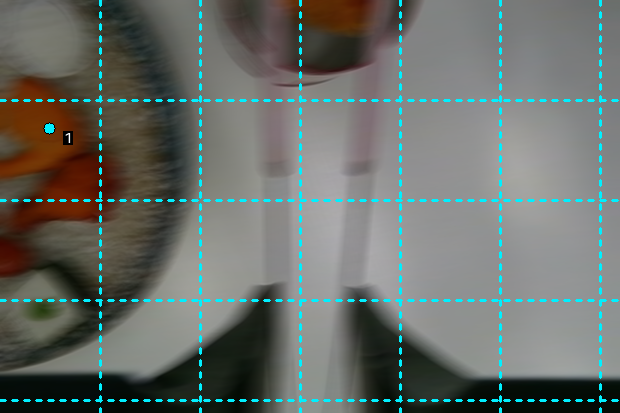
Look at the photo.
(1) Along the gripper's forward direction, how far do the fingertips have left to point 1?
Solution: 12.3 cm in the pointing direction.
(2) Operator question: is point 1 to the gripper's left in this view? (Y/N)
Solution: Y
